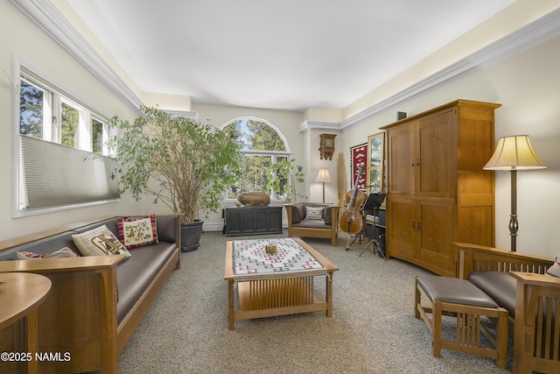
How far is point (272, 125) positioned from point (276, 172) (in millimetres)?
1184

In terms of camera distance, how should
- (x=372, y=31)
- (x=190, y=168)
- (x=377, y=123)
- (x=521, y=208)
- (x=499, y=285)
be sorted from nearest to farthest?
(x=499, y=285) < (x=521, y=208) < (x=372, y=31) < (x=190, y=168) < (x=377, y=123)

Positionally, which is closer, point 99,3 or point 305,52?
point 99,3

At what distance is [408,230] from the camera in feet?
10.6

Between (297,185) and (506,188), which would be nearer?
(506,188)

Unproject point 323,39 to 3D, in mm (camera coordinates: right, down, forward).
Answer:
(567, -1923, 3094)

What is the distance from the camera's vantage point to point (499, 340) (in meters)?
1.46

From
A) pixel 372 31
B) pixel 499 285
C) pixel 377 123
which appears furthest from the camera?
pixel 377 123

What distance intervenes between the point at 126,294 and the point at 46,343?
0.41m

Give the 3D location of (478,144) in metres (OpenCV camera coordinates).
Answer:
(2.17, -0.47, 2.59)

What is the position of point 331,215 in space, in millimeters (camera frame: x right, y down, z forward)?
(949, 519, 4387)

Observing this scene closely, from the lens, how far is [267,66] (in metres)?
3.76

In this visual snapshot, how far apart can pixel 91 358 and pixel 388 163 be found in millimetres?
3784

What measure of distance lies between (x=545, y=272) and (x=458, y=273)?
0.96 metres

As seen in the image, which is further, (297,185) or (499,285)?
(297,185)

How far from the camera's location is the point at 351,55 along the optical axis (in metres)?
3.47

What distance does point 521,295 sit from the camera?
1372mm

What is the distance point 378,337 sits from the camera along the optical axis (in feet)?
5.71

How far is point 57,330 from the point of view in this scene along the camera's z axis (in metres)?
1.25

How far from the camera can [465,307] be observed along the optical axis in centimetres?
149

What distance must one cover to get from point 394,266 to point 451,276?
2.50ft

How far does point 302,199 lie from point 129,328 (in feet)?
15.6

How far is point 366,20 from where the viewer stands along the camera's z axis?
2715mm
